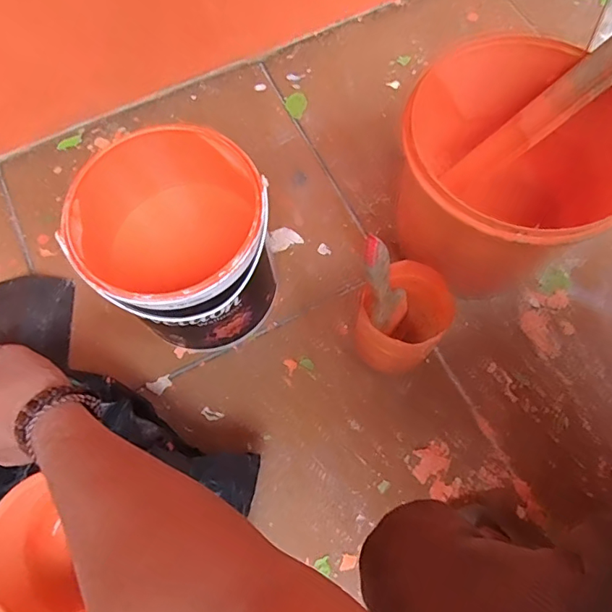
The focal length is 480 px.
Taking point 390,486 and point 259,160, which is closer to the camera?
point 390,486

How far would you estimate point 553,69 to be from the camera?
1.622 ft

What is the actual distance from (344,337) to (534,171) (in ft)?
1.000

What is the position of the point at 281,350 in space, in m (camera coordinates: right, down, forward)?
(-0.029, 0.053, 0.570)

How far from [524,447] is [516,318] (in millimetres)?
149

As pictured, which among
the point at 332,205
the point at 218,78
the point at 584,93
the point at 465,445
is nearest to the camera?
the point at 584,93

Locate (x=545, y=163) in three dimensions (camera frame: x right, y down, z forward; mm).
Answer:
(283, -168, 569)

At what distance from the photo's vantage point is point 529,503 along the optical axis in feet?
1.670

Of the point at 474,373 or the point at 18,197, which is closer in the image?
the point at 474,373

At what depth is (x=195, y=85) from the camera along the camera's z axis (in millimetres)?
712

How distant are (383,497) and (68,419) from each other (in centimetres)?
33.7

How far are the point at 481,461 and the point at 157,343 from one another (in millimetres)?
391

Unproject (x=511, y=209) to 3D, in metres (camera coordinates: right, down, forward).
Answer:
(0.269, -0.127, 0.632)

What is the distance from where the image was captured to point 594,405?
54.5cm

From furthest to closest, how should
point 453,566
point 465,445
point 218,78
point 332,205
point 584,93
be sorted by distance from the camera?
point 218,78
point 332,205
point 465,445
point 584,93
point 453,566

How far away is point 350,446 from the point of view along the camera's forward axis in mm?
531

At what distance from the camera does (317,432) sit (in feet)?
1.759

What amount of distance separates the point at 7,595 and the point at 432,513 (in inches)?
15.43

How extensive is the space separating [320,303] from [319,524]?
248mm

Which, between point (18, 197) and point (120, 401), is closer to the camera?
point (120, 401)

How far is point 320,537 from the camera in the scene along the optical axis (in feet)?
1.636

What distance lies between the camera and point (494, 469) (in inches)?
20.54

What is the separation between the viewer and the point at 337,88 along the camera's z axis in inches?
28.12
